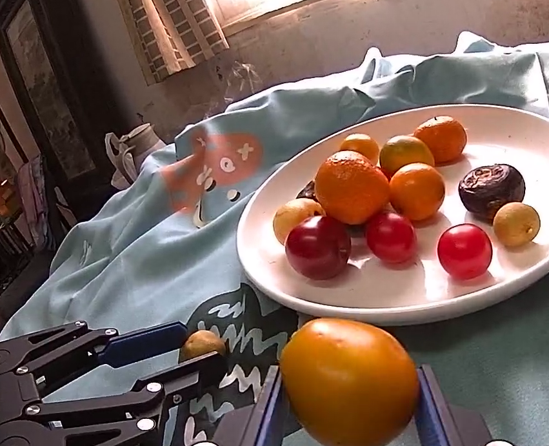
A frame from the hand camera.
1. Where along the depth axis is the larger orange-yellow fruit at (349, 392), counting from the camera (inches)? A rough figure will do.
4 inches
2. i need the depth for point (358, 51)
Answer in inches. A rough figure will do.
43 inches
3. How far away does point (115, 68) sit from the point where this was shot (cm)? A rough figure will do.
154 centimetres
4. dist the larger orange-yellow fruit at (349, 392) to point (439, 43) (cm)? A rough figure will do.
111 centimetres
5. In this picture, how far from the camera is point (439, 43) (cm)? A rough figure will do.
96 centimetres
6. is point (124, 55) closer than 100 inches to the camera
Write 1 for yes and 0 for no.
1
